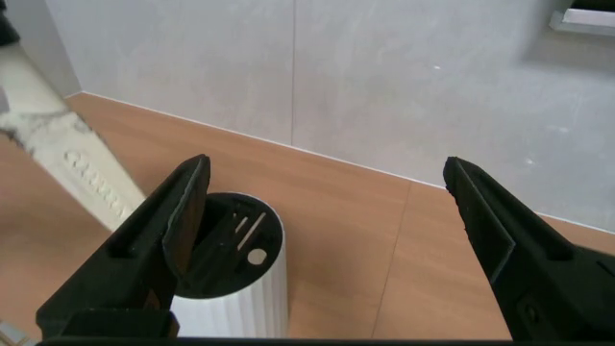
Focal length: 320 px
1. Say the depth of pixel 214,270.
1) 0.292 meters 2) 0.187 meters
1
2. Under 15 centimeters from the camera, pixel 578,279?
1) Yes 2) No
1
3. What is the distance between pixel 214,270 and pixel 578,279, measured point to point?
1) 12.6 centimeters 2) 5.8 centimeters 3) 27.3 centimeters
3
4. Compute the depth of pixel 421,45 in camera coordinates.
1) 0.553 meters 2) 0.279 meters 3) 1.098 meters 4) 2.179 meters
1
